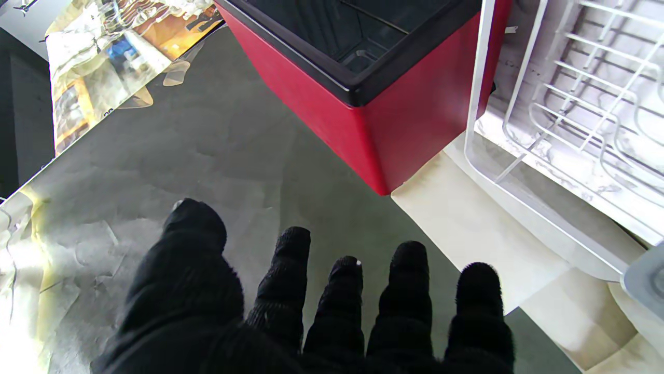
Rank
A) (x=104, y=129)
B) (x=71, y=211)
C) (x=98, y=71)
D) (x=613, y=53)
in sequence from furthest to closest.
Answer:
(x=98, y=71) > (x=104, y=129) > (x=71, y=211) > (x=613, y=53)

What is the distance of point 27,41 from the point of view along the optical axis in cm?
376.7

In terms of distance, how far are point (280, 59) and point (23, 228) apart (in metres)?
1.052

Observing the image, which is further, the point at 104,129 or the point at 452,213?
the point at 104,129

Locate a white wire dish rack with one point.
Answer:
[570,104]

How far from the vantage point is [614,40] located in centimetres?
21.9

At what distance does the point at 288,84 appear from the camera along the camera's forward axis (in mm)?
354

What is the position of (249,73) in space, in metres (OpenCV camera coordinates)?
(-0.229, -0.373, 0.844)

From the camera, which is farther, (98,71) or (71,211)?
(98,71)

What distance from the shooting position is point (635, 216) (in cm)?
30.5

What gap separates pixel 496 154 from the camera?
1.627 feet

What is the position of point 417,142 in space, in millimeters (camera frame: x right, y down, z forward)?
(103, -63, 316)

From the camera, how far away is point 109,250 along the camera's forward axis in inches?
28.67

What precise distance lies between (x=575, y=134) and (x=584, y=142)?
2.8cm

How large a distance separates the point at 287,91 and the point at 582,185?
379 millimetres

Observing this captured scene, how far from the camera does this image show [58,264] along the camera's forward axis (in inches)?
29.67

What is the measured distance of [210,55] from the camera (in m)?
0.908

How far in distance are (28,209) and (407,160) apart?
1.165m
